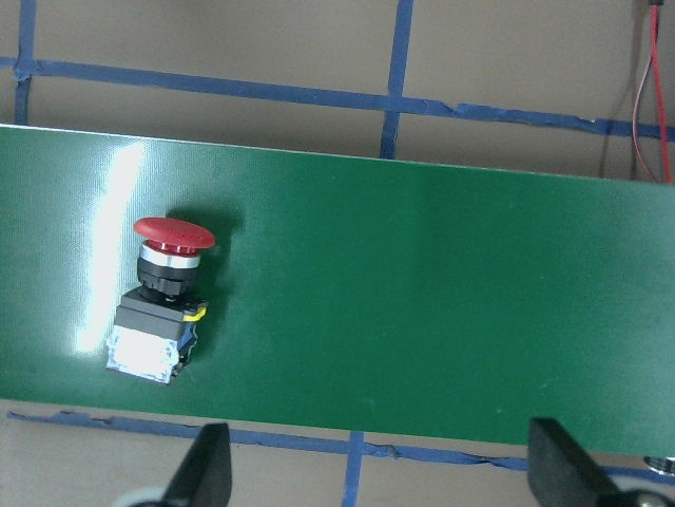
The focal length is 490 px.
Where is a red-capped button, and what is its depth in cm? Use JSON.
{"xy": [170, 235], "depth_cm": 23.5}
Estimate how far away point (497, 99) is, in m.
0.317
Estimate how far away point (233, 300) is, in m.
0.262
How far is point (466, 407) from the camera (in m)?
0.267
